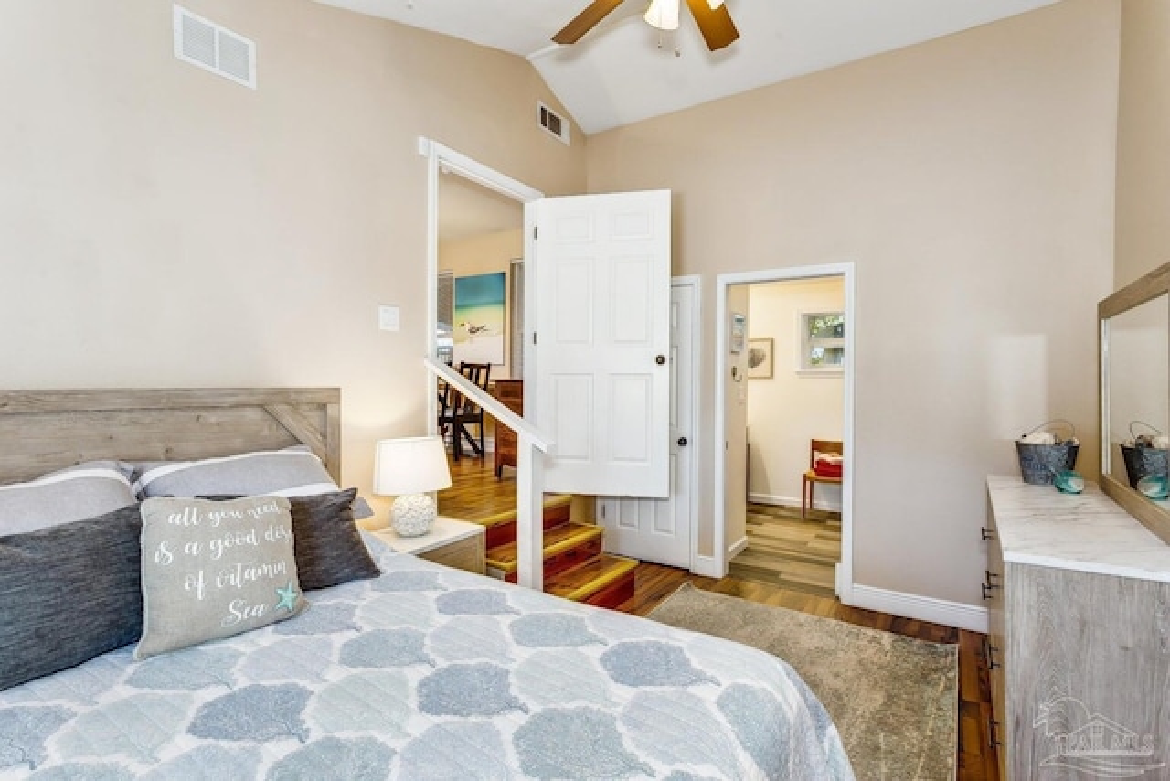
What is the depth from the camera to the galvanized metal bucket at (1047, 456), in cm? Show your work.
Edges: (1048, 421), (1048, 485)
Real size parallel to the image plane: about 27.3 cm
Size in pixels = 485 - 421 = 64 px
Focal length: about 560 px
Distance = focal length * real size / size in pixels = 560 * 27.3 / 64 = 238.9 cm
